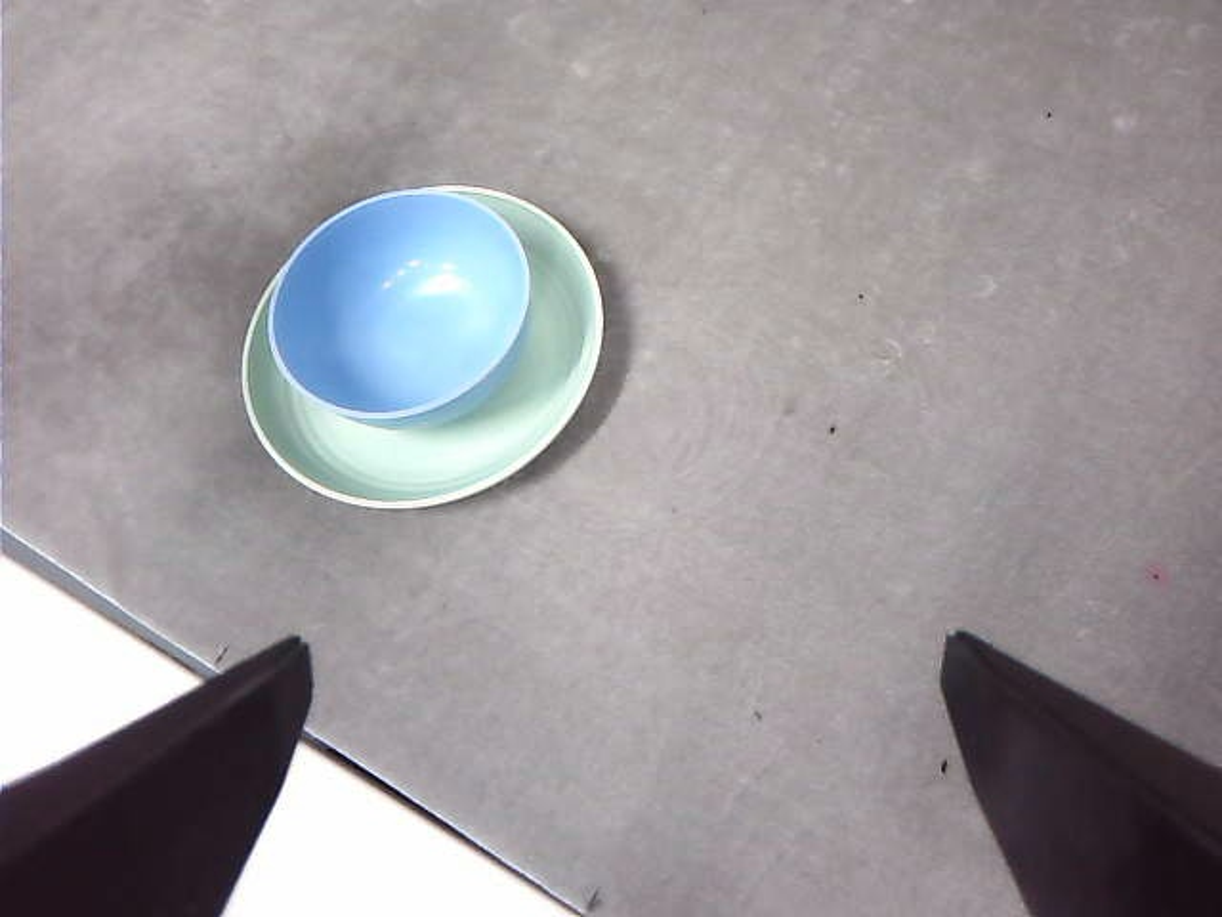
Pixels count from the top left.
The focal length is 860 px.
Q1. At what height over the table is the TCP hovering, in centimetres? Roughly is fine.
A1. 29 cm.

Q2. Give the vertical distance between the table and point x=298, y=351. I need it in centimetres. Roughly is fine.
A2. 4 cm.

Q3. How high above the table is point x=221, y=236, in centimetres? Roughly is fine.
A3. 0 cm.

